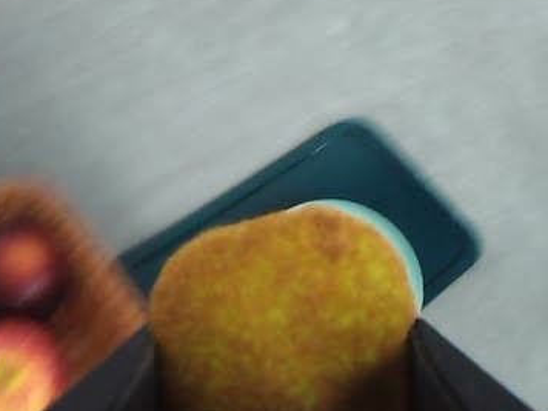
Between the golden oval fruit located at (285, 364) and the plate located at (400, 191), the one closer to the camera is the golden oval fruit.
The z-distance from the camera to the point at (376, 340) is 11.0 cm.
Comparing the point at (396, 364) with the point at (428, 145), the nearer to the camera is the point at (396, 364).
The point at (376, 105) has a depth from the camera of 61.9 cm.
